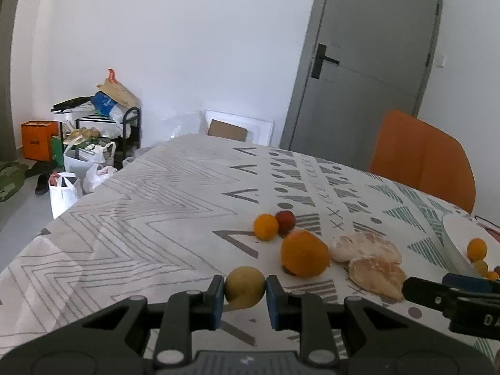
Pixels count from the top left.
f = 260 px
Cropping away the upper part of the picture bit by bit, which of the small yellow-green fruit near (x=246, y=283) or the red fruit near (x=286, y=219) is the last to remain?
The small yellow-green fruit.
Suppose the small orange fruit near (x=265, y=225) and the small yellow-green fruit near (x=246, y=283) were aligned directly in front of the lens, one behind the other. Which would hide the other, the small orange fruit near (x=265, y=225) or the small yellow-green fruit near (x=246, y=283)?
The small yellow-green fruit.
Suppose the small yellow-green fruit near (x=246, y=283) and the large orange near (x=304, y=254) were shifted, keeping their distances from the camera, so it looked straight through both. Which would be at the back, the large orange near (x=304, y=254) or the small yellow-green fruit near (x=246, y=283)?
The large orange.
